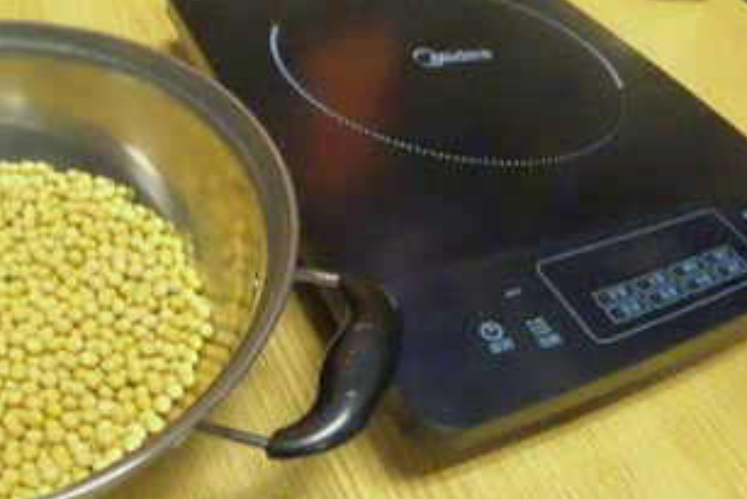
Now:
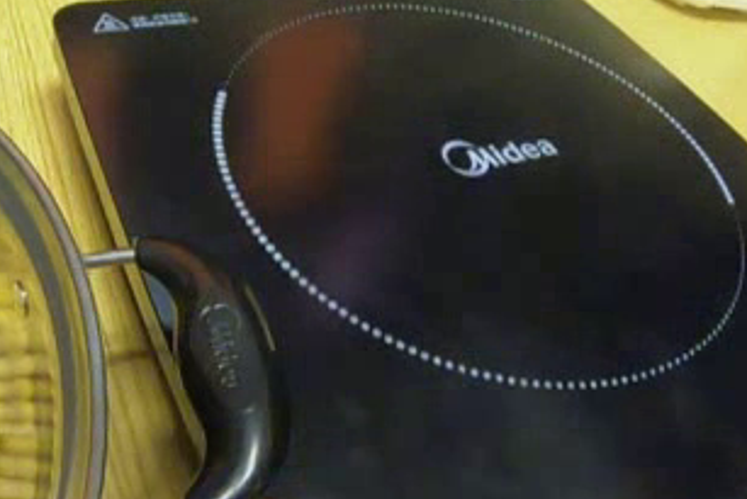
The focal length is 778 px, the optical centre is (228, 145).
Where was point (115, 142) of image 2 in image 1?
[214, 52]
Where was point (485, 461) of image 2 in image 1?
[432, 196]
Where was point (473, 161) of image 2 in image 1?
[432, 59]
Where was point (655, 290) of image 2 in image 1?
[552, 128]
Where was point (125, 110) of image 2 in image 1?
[218, 38]
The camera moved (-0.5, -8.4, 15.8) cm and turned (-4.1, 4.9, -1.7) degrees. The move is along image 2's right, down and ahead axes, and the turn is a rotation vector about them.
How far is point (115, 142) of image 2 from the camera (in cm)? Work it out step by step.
Same point in image 1: (214, 52)
Lens distortion: too large to triangulate
Depth by eye ~ 24.0 cm
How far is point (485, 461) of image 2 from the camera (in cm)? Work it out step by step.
Same point in image 1: (432, 196)
Lens distortion: too large to triangulate
Depth by eye ~ 16.8 cm
